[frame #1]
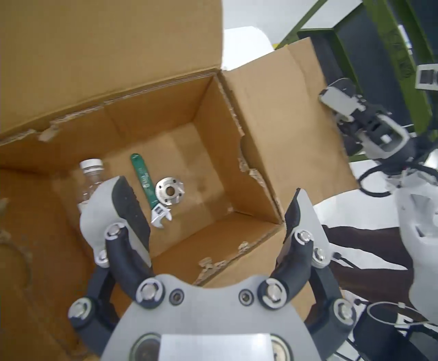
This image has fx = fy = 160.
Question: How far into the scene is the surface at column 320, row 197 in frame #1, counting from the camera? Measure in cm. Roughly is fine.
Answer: It's roughly 25 centimetres from the lens.

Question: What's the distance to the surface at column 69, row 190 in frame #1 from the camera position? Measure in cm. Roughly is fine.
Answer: 27 centimetres.

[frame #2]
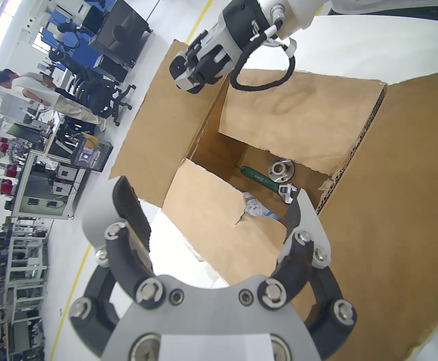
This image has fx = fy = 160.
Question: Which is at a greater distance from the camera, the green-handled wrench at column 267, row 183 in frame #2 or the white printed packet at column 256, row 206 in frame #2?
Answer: The green-handled wrench is farther.

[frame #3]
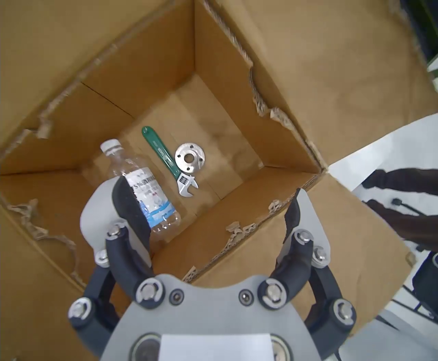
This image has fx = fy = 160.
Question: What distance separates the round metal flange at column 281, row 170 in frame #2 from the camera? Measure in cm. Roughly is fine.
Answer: About 36 centimetres.

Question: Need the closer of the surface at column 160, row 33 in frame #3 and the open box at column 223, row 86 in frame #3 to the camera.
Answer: I'd say the surface at column 160, row 33 in frame #3.

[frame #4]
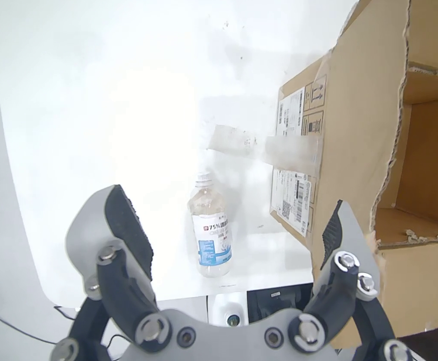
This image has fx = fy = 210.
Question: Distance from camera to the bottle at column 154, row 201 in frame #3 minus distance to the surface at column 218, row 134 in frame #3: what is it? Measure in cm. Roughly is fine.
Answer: -5 centimetres.

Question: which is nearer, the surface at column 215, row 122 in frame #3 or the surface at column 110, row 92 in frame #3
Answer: The surface at column 110, row 92 in frame #3 is in front.

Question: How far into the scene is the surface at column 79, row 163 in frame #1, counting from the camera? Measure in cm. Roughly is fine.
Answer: It's roughly 27 centimetres from the lens.

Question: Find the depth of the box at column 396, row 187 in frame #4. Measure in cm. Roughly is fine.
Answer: About 42 centimetres from the camera.

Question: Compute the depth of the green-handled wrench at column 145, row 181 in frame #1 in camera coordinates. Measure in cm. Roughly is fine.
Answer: 31 centimetres.

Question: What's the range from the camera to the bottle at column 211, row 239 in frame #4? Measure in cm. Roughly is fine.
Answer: Its depth is about 34 centimetres.

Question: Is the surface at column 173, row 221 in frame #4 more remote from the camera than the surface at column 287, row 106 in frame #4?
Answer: yes

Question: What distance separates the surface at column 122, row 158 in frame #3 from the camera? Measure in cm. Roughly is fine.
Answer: Depth: 28 centimetres.

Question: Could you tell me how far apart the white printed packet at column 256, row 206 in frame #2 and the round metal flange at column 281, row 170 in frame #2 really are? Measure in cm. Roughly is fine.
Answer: About 11 centimetres.

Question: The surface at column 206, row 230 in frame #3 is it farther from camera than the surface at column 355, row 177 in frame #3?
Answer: no

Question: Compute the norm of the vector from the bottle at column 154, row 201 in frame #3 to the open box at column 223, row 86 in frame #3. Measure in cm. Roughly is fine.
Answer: Roughly 21 centimetres.

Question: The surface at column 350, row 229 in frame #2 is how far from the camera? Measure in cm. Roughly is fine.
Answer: 17 centimetres, roughly.

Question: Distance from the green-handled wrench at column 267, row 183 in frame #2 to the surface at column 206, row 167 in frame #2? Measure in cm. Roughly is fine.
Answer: I get 14 centimetres.

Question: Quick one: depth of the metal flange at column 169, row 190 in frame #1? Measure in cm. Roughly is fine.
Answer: 32 centimetres or so.

